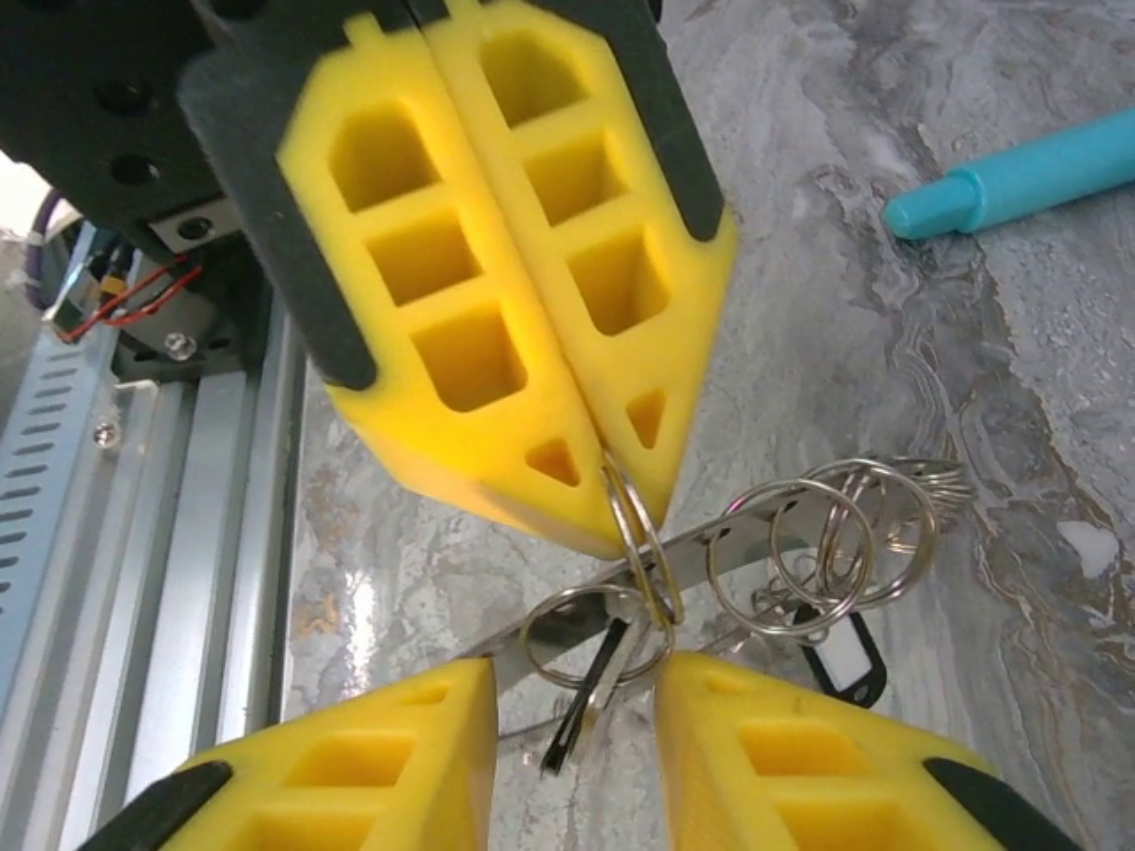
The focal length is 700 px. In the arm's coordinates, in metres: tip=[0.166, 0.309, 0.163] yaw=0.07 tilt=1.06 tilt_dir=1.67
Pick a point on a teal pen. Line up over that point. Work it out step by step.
Teal pen: pixel (1082, 160)
Spot straight below the gripper: (603, 815)
Error right in the image ≈ 0.231 m
Error up in the image ≈ 0.254 m
Image right, in the arm's axes = (cos(yaw), sin(yaw)) = (cos(0.07), sin(0.07)) = (0.998, 0.070)
Image up, in the arm's axes = (-sin(yaw), cos(yaw)) = (-0.070, 0.998)
Move = error right · image right + error up · image up = 0.231 · (0.998, 0.070) + 0.254 · (-0.070, 0.998) = (0.213, 0.270) m
Goal = tip + move = (0.166, 0.309) + (0.213, 0.270) = (0.379, 0.579) m
Length of the move = √(0.213² + 0.270²) = 0.344 m
Lined up to begin with (within 0.02 m)? 0.344 ≥ 0.02, so no
